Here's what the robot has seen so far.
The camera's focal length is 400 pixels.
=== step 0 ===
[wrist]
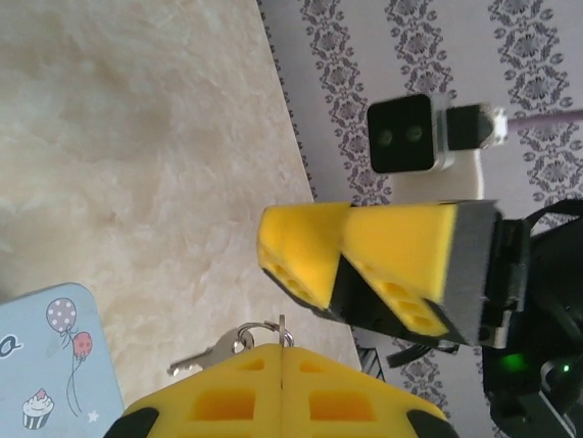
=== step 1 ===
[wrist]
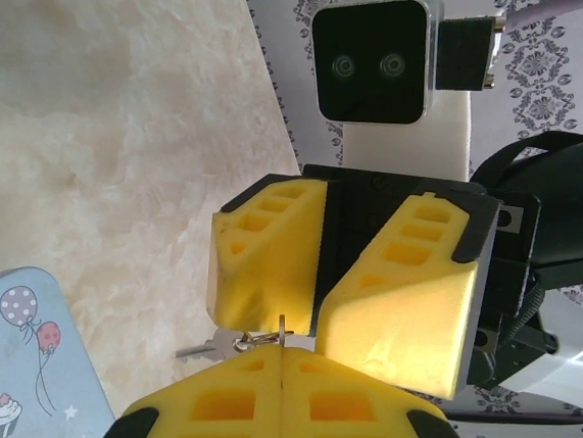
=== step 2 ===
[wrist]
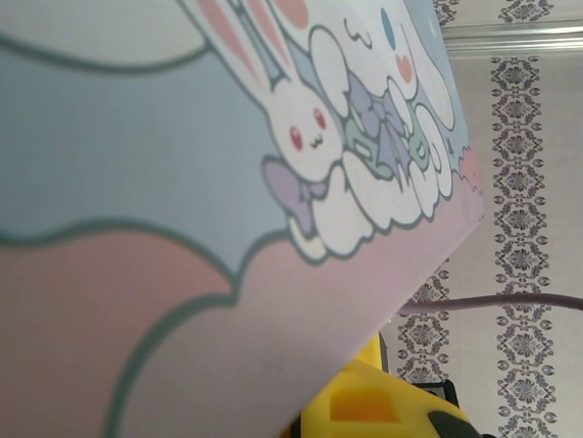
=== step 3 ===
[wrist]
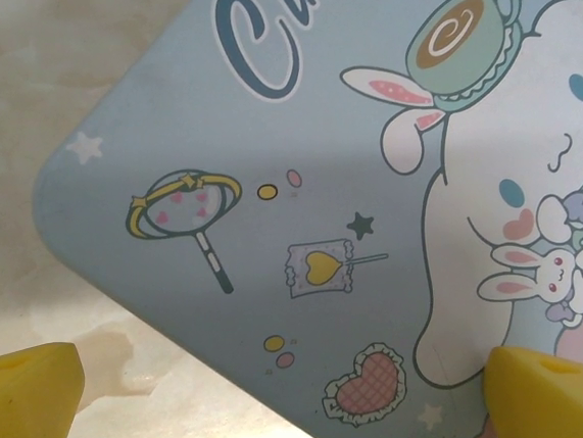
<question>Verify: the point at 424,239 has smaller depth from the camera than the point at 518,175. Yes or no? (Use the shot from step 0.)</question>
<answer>Yes</answer>
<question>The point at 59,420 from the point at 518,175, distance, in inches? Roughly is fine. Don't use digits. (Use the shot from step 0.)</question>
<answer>Twenty-five inches</answer>
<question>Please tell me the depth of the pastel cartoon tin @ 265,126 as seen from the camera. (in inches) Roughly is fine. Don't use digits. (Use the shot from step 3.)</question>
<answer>Three inches</answer>
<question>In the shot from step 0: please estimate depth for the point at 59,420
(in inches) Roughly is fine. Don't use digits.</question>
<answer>Seven inches</answer>
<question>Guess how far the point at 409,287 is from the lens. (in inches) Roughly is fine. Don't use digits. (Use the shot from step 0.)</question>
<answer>Five inches</answer>
